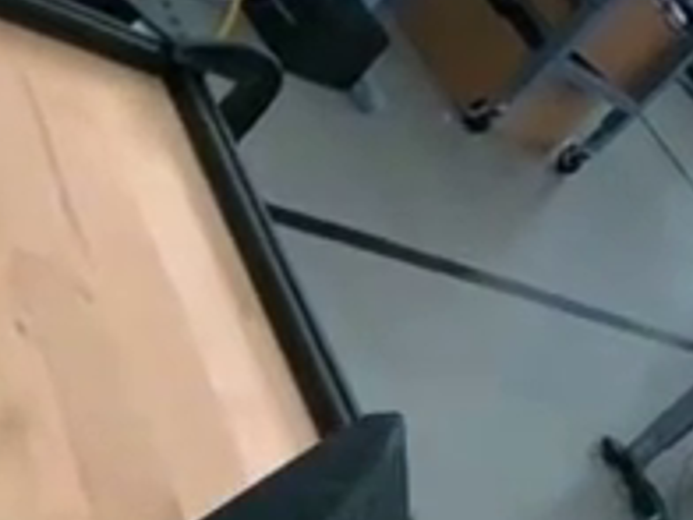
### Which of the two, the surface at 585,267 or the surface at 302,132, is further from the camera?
The surface at 585,267.

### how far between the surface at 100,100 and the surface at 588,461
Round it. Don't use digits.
Two hundred twenty-seven centimetres.

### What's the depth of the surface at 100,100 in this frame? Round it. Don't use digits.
Seventy-five centimetres.

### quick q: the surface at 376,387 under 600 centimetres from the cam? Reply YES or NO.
YES.

